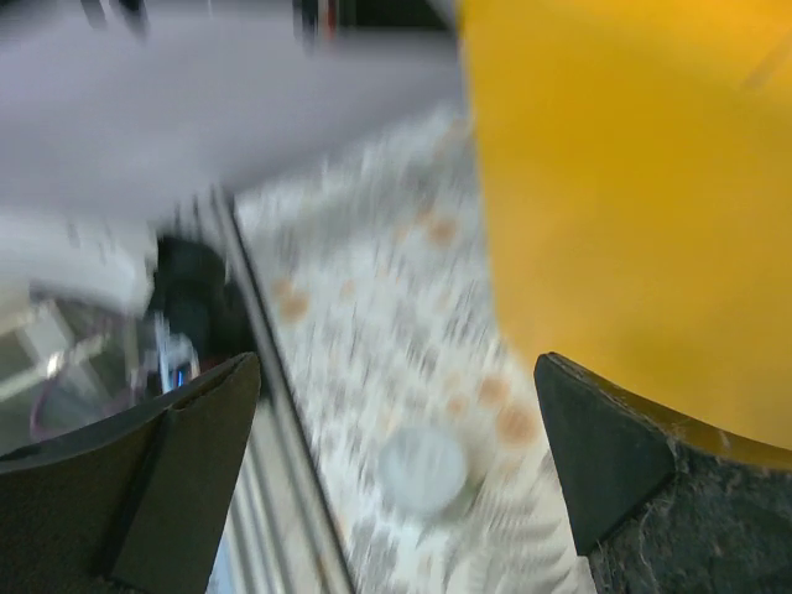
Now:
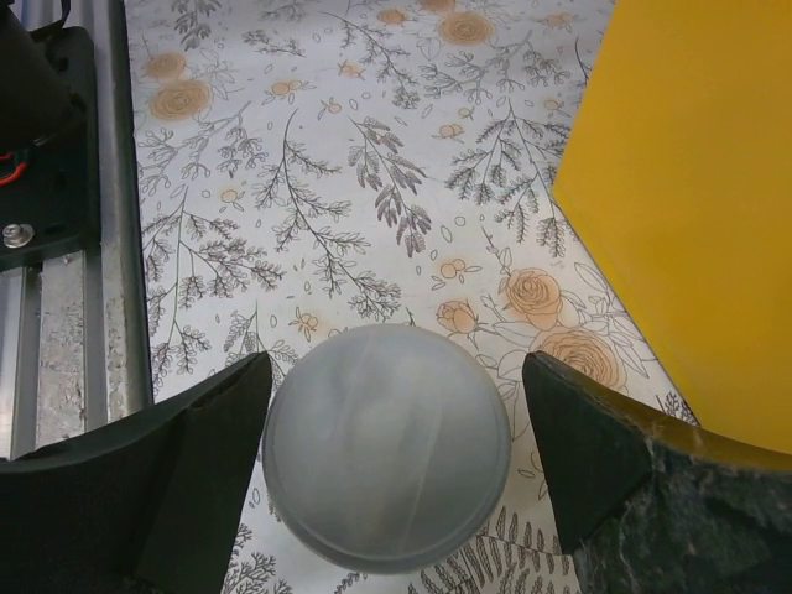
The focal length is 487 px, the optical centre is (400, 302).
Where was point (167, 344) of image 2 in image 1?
[319, 444]
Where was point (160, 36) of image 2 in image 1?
[273, 269]
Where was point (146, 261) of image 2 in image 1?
[299, 404]
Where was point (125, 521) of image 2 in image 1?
on the gripper
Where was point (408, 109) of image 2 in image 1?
[417, 292]
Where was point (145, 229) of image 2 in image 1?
[294, 387]
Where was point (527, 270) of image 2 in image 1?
[488, 376]
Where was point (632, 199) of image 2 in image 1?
[523, 340]
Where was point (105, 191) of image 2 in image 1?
[269, 369]
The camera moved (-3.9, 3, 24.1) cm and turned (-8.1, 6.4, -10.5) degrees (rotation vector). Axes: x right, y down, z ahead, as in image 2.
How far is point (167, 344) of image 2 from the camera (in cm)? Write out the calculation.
Same point in image 1: (319, 444)
Lens distortion: small
Corrected for the turn = (319, 444) rotated by (8.1, -6.4, 10.5) degrees = (247, 353)
Disparity in x = 247 - 167 = 80 px
Pixels from centre = 247 - 400 = -153 px
Depth = (focal length * move right - pixels from centre * move ahead) / disparity = (487 * (-3.9) - (-153) * 24.1) / 80 = (-1899.3 - (-3687.3)) / 80 = 1788 / 80 = 22.4 cm
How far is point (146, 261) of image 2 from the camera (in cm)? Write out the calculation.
Same point in image 1: (299, 404)
Lens distortion: small
Corrected for the turn = (299, 404) rotated by (8.1, -6.4, 10.5) degrees = (232, 311)
Disparity in x = 232 - 146 = 86 px
Pixels from centre = 232 - 400 = -168 px
Depth = (focal length * move right - pixels from centre * move ahead) / disparity = (487 * (-3.9) - (-168) * 24.1) / 86 = (-1899.3 - (-4048.8)) / 86 = 2149.5 / 86 = 25.0 cm
